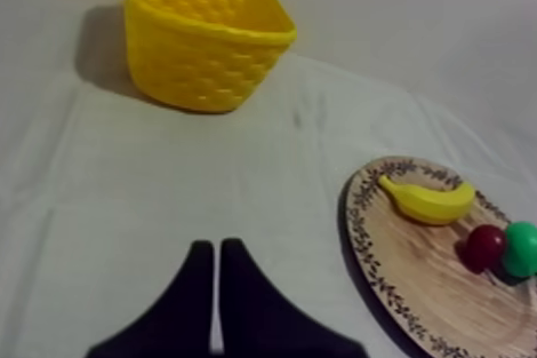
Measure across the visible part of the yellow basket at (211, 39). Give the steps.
Actual span ≈ 16.8 cm
Opposite edges: (125, 18), (282, 53)
Span in pixels = √((282 - 125)² + (53 - 18)²) = 161 px
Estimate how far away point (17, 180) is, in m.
0.354
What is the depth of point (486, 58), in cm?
69.9
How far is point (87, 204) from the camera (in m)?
0.357
